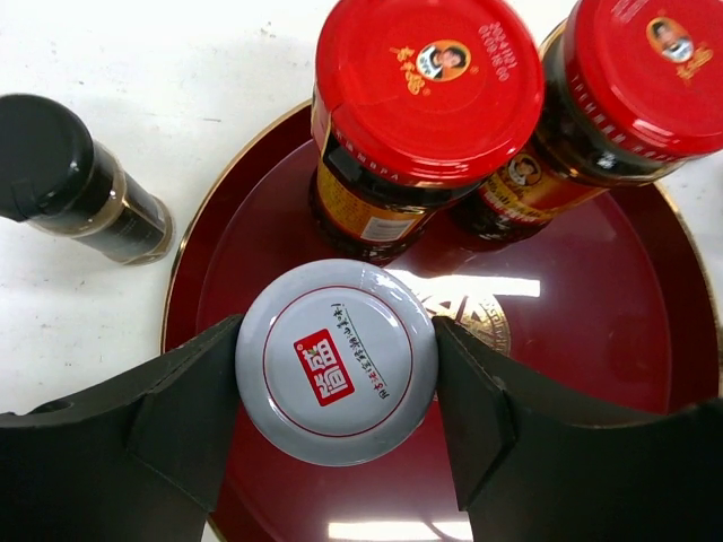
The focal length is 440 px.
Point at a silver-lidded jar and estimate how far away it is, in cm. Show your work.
Pixel: (336, 361)
Opposite edges: (337, 259), (337, 465)
Size in the image = 465 - 259 = 206 px
True size ≈ 6.0 cm
Distance from the camera = focal length · true size / size in the image = 440 · 6.0 / 206 = 12.8 cm
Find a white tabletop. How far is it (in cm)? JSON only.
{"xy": [170, 68], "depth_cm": 25.6}
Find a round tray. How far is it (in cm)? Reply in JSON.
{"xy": [588, 328], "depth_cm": 26.2}
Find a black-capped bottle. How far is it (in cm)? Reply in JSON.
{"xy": [79, 181], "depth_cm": 14.3}
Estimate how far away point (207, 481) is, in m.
0.11
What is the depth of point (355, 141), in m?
0.12
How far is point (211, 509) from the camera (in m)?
0.11
